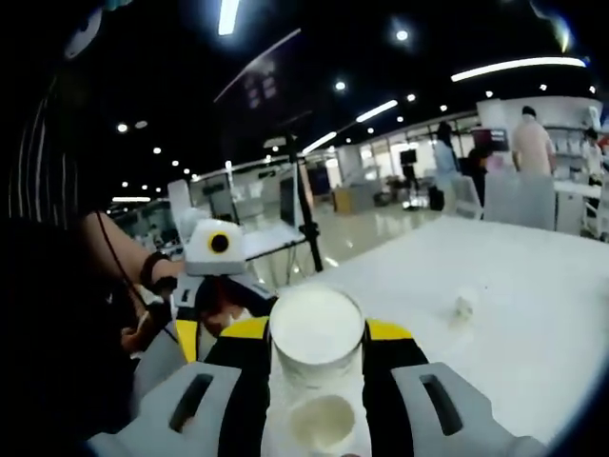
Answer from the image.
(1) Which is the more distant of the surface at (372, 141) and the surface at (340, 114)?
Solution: The surface at (372, 141)
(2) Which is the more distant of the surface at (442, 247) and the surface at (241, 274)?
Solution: The surface at (442, 247)
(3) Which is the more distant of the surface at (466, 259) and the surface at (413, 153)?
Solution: The surface at (413, 153)
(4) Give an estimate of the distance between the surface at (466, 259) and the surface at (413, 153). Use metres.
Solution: ~4.4 m
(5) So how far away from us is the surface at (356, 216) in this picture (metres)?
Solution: ~5.0 m
